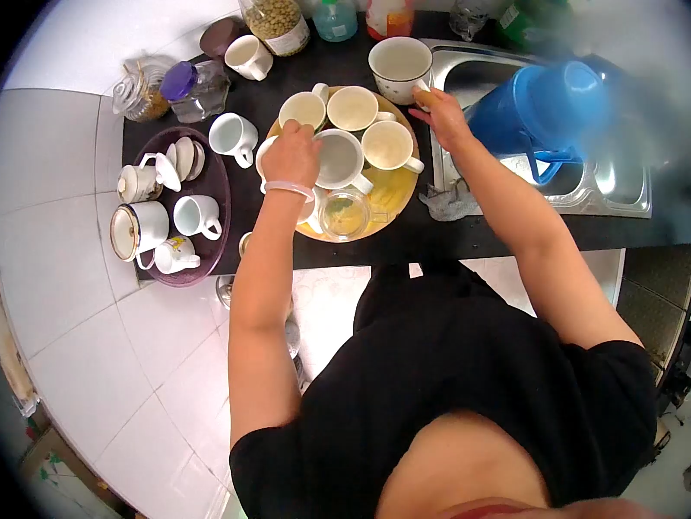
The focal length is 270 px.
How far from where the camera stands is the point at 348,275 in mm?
1304

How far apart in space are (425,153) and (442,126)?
13.1cm

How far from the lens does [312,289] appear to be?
1.34 m

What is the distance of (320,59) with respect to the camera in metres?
0.55

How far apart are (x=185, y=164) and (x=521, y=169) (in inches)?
31.96

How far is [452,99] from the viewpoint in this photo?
12.77 inches

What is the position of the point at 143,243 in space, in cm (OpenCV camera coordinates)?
(-46.3, -3.8, 47.2)

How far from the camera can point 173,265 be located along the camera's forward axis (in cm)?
48.8

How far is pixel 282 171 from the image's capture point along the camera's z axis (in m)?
0.33

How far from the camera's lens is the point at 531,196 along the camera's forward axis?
0.852 ft

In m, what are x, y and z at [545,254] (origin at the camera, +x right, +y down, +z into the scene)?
(0.222, -0.007, 0.234)

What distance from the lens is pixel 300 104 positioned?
37.6 cm

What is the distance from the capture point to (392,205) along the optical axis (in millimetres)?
478

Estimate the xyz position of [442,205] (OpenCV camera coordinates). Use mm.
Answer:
(172, -96, 442)

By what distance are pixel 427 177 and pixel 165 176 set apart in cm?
54.2
